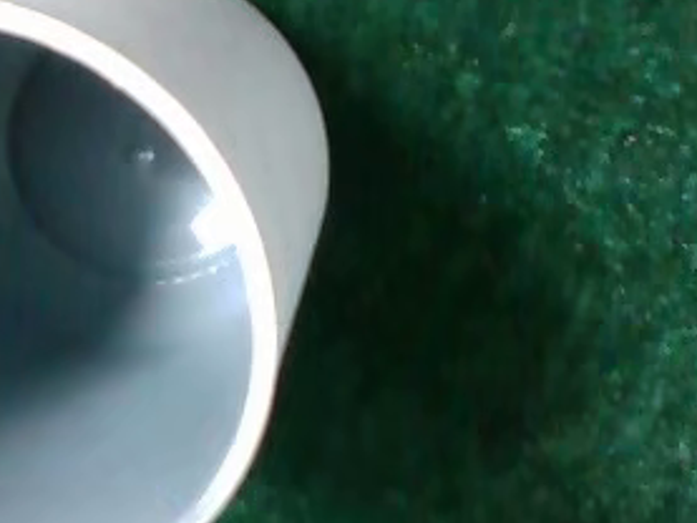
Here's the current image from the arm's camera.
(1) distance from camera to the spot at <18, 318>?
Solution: about 25.6 centimeters
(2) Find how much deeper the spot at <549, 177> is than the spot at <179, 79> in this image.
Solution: about 9.4 centimeters
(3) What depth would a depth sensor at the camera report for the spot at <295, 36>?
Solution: about 25.9 centimeters
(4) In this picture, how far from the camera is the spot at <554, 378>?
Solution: about 27.4 centimeters
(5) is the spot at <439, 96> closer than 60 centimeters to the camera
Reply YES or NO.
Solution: YES
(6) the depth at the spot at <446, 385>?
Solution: about 27.6 centimeters
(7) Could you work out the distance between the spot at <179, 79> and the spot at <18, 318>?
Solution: about 9.9 centimeters
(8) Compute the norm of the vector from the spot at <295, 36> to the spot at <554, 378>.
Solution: about 7.6 centimeters
